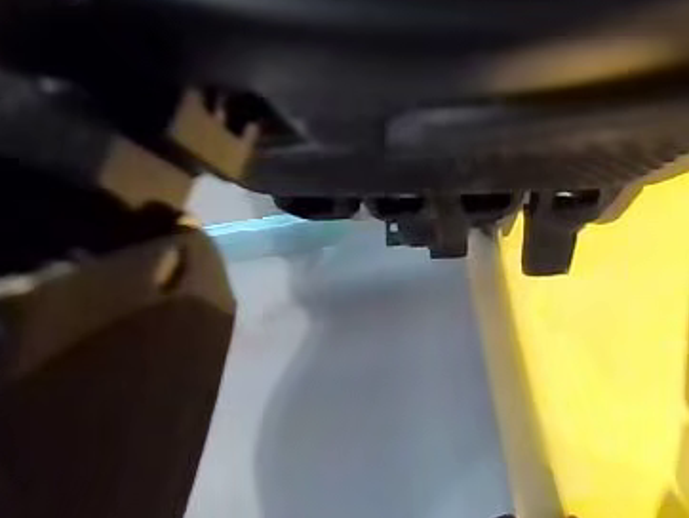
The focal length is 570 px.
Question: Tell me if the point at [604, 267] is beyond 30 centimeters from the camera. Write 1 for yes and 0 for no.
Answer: 0

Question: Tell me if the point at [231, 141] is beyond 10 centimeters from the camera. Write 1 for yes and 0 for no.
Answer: 0

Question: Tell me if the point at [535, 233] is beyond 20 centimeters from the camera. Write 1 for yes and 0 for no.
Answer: 0

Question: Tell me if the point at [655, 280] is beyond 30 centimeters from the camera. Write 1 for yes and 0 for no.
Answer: 0

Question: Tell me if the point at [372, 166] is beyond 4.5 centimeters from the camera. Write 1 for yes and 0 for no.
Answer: 1

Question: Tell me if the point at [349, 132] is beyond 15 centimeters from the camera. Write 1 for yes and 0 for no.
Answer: 0

